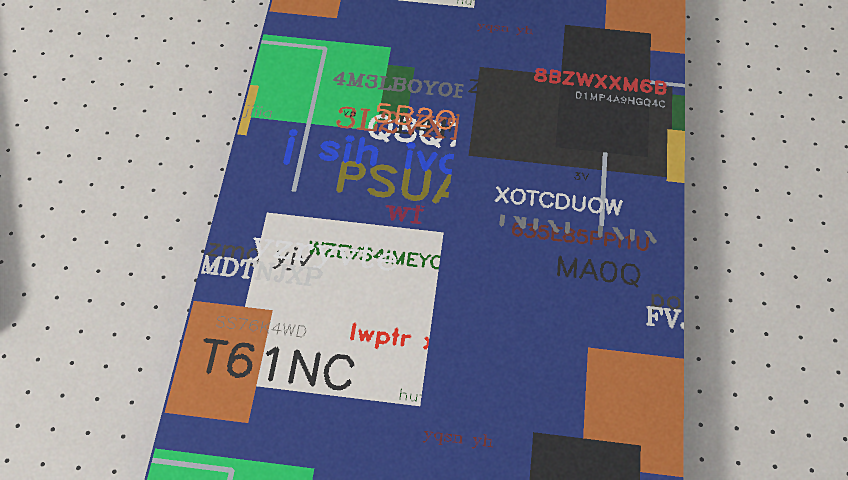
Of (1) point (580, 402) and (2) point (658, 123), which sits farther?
(2) point (658, 123)

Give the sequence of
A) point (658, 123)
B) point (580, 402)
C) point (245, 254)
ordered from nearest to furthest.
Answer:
point (580, 402)
point (245, 254)
point (658, 123)

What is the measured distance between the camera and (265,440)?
26.7 centimetres

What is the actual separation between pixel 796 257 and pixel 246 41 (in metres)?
0.187

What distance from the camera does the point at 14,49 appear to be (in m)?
0.342

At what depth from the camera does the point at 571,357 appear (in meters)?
0.279

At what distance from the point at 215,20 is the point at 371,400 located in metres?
0.150

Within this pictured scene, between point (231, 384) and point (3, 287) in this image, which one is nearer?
point (231, 384)

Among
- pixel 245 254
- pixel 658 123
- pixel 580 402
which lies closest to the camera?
pixel 580 402

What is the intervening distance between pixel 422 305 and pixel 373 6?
0.359ft

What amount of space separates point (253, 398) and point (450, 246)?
70 millimetres

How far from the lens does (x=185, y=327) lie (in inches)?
11.16

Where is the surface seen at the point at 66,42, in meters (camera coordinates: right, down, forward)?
(-0.119, -0.065, 0.343)

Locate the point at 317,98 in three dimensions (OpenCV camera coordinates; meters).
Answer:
(-0.033, -0.044, 0.321)

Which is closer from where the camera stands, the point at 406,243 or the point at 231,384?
the point at 231,384

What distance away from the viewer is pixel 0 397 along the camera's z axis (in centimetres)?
28.3

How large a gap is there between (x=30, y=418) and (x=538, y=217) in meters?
0.151

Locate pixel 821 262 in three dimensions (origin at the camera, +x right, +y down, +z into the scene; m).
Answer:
(0.117, 0.007, 0.305)

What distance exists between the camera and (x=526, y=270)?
292mm

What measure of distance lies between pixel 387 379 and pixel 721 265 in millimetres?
105

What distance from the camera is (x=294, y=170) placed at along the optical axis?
0.308m

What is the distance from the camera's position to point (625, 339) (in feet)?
0.924

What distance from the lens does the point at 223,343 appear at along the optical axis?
280 mm
